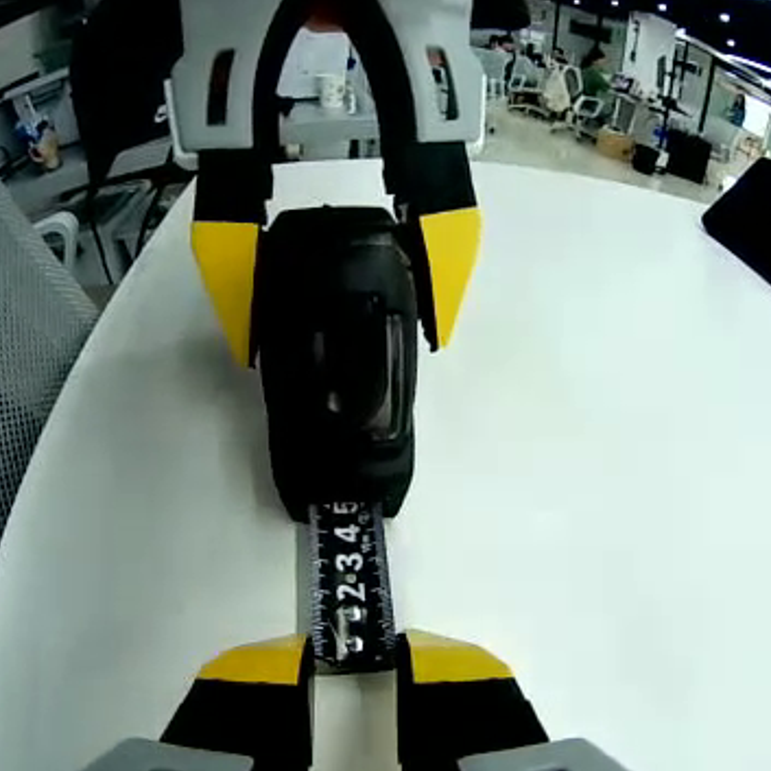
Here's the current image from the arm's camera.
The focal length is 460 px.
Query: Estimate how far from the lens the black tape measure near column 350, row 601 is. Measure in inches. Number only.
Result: 4.8
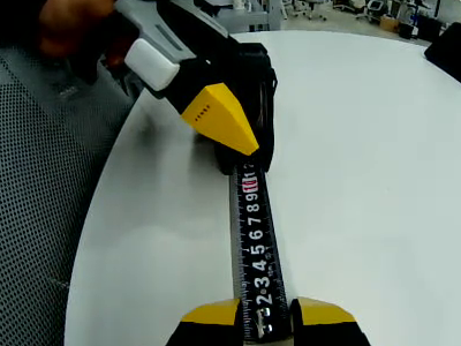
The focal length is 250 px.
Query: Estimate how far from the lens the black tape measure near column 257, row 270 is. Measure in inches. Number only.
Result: 4.9
